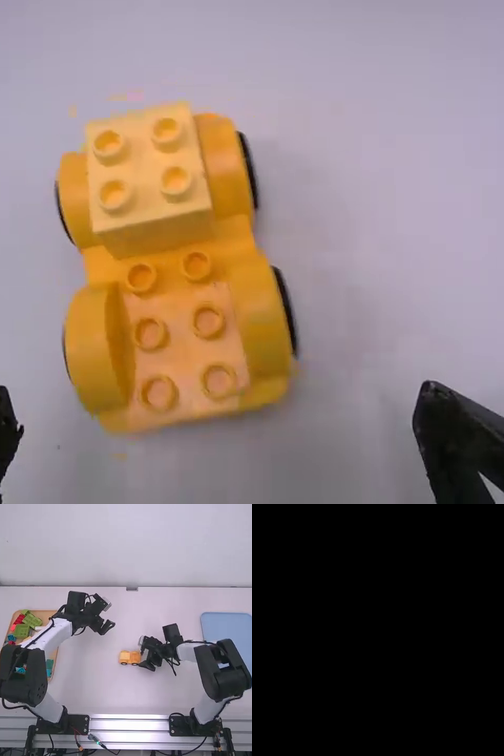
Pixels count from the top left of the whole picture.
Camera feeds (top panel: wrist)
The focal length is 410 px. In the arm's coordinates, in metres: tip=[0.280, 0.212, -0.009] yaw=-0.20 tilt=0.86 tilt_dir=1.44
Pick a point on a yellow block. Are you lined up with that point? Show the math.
Yellow block: pixel (150, 176)
Going straight down, the gripper lands at: (219, 409)
Gap right in the picture ≈ -0.016 m
Gap up in the picture ≈ 0.057 m
Picture right, in the arm's axes = (cos(yaw), sin(yaw)) = (cos(-0.20), sin(-0.20)) = (0.980, -0.199)
Picture up, in the arm's axes = (-sin(yaw), cos(yaw)) = (0.199, 0.980)
Move = gap right × picture right + gap up × picture up = -0.016 × (0.980, -0.199) + 0.057 × (0.199, 0.980) = (-0.004, 0.059) m
Target = tip + move = (0.280, 0.212) + (-0.004, 0.059) = (0.276, 0.271) m
Length of the move = √((-0.004)² + 0.059²) = 0.059 m
Lined up (within 0.02 m)? 0.059 ≥ 0.02, so no
